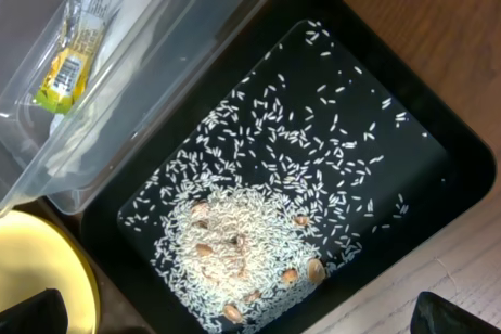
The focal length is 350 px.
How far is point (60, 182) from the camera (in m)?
0.302
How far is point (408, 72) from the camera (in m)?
0.239
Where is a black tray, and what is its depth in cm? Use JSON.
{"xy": [452, 183], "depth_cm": 25.2}
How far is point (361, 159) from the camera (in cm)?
26.7
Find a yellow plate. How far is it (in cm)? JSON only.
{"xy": [14, 258], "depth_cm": 36.4}
